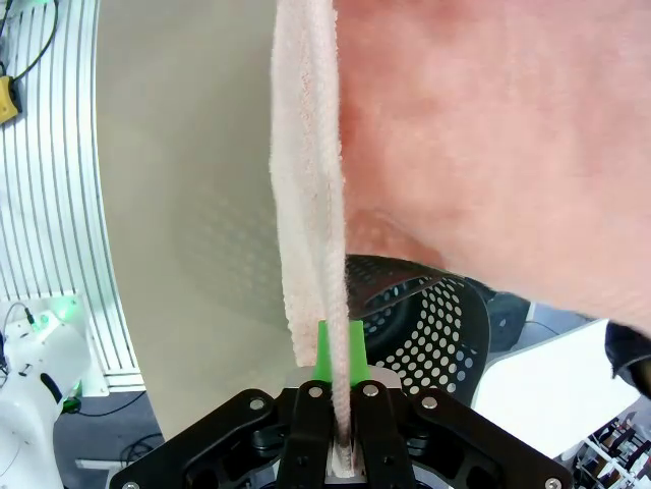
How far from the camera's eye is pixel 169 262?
20.35 inches

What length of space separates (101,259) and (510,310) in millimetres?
1385

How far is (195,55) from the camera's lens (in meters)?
0.447

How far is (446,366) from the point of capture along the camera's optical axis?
52.7cm

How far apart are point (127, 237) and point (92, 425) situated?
1.712 m

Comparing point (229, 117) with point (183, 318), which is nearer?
point (229, 117)

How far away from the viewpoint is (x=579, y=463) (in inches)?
116.63

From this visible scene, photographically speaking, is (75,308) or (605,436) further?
(605,436)

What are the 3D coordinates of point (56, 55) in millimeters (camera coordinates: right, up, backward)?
(-511, 370, -487)

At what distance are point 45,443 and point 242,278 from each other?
432mm

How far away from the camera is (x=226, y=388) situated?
0.596 meters

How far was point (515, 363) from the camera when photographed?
78.0cm

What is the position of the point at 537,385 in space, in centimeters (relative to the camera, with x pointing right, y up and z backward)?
(57.4, -36.4, -84.3)

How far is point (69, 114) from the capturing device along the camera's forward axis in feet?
1.736

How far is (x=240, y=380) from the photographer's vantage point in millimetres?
599

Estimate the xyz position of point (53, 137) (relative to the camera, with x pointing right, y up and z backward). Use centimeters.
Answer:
(-51.2, 21.4, -53.1)

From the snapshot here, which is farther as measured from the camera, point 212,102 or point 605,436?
point 605,436

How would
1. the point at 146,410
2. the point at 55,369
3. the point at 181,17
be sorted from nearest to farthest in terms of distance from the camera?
the point at 181,17
the point at 55,369
the point at 146,410

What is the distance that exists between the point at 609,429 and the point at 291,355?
12.337 ft

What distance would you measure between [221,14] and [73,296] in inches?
22.94

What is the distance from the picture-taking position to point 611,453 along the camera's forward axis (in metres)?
2.378

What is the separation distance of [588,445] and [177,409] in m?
4.166

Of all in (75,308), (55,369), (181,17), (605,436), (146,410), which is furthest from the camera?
(605,436)
